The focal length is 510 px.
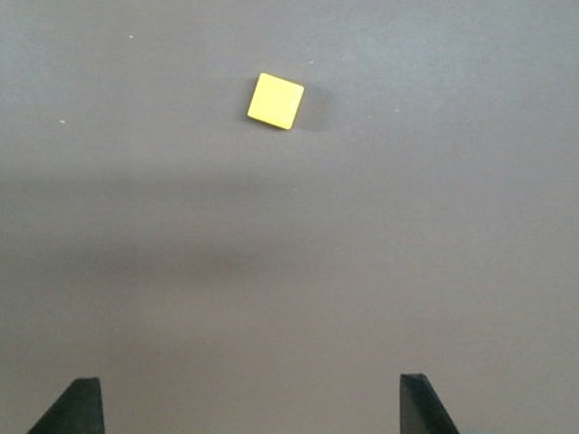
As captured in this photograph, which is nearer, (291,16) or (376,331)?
(291,16)

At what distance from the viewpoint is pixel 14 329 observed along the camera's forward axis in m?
0.676

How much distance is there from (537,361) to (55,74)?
0.703 meters

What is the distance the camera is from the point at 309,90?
59.1cm

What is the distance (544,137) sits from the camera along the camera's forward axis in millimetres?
592

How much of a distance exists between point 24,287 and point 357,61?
516 millimetres

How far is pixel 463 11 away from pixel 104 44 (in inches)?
16.48

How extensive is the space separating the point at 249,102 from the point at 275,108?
0.044m

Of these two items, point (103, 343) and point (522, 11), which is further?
point (103, 343)

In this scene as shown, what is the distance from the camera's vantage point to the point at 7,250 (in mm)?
652

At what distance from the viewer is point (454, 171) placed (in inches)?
23.82

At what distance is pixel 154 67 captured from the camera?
59.2 centimetres

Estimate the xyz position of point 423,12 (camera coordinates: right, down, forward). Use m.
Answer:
(0.152, -0.233, 0.566)

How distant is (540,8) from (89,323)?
2.217 ft

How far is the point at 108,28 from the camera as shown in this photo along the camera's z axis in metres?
0.584

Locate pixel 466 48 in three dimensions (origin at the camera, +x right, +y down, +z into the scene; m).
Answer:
(0.203, -0.194, 0.573)

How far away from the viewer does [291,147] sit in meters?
0.607

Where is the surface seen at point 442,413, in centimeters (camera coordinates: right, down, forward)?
(3.8, 4.8, 12.5)

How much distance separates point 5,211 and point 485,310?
2.049 feet

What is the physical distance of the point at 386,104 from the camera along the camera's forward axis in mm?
591

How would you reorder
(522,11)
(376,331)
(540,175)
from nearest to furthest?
(522,11) < (540,175) < (376,331)

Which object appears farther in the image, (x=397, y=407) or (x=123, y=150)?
(x=397, y=407)

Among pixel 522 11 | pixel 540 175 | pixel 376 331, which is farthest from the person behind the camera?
pixel 376 331
